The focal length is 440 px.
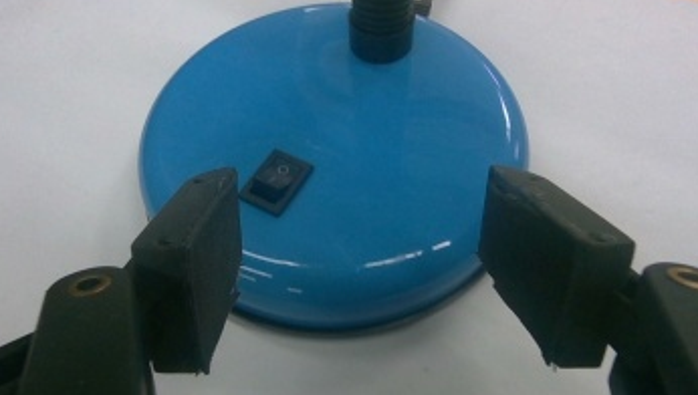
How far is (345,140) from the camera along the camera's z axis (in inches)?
5.72

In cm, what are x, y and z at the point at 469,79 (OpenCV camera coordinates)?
(4.3, -4.3, 16.1)

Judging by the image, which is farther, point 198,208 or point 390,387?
point 390,387

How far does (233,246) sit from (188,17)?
17.6 cm

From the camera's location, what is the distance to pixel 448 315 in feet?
0.456

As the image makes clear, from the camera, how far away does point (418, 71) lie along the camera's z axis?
163mm

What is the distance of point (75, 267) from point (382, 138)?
11.5 cm

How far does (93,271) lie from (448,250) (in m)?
0.092

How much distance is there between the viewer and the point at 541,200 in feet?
0.280

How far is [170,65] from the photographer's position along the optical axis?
20.2cm

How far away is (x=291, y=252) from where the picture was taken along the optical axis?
125 millimetres

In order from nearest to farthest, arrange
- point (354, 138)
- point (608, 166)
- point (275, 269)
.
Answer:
1. point (275, 269)
2. point (354, 138)
3. point (608, 166)

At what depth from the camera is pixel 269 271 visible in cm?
12.4

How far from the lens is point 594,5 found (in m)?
0.221

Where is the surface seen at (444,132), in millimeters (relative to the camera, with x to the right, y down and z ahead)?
(32, -22, 148)

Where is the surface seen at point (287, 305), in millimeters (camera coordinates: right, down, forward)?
(-18, 31, 126)

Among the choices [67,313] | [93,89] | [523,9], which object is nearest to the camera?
[67,313]

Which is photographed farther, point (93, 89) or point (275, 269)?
point (93, 89)

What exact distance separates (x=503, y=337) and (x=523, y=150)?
0.061 meters

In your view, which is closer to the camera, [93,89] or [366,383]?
[366,383]

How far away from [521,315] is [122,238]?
13.2 cm

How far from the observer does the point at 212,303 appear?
79mm
